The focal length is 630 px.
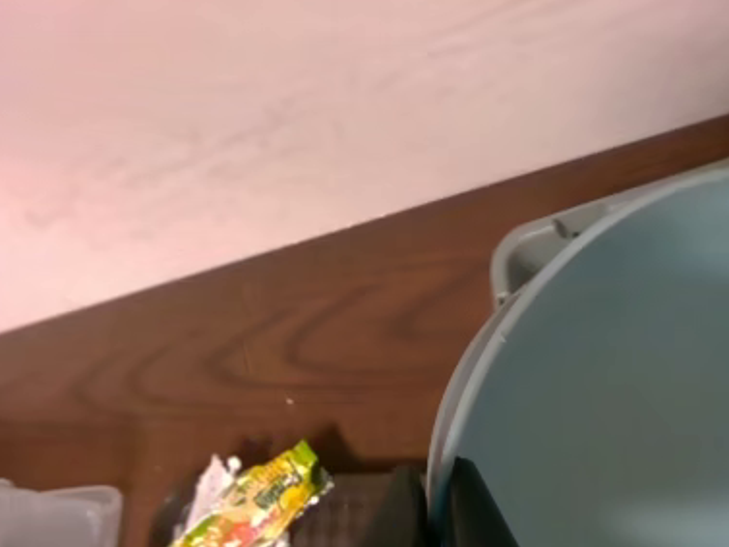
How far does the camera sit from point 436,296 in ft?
1.591

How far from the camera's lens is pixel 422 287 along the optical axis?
0.497m

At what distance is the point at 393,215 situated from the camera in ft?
1.779

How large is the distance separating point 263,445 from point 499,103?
12.86 inches

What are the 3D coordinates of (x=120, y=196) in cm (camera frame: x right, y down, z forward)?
(-20.1, -6.4, 54.2)

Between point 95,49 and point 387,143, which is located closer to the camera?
point 95,49

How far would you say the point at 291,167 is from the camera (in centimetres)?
49.3

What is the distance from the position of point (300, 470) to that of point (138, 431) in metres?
0.231

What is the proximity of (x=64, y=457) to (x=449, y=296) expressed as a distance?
17.52 inches

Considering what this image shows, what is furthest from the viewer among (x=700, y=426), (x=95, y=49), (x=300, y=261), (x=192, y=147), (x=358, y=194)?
(x=300, y=261)

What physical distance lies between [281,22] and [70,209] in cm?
29.6

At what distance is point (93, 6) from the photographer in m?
0.372

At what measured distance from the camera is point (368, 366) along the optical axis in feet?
1.625

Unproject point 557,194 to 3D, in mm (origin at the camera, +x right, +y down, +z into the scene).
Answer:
(145, -59, 460)

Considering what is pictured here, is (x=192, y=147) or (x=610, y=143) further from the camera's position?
(x=192, y=147)

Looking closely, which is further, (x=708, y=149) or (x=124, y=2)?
(x=708, y=149)

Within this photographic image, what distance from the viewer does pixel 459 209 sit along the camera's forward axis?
1.660 feet

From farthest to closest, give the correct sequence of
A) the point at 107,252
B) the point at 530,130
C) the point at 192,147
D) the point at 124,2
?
1. the point at 107,252
2. the point at 192,147
3. the point at 530,130
4. the point at 124,2

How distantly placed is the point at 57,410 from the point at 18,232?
0.209 meters

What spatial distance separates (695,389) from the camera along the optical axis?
0.137 metres

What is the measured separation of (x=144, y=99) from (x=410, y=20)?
0.191 m

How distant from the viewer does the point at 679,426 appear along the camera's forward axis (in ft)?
0.450

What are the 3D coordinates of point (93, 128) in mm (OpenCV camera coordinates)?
(-191, -103, 466)
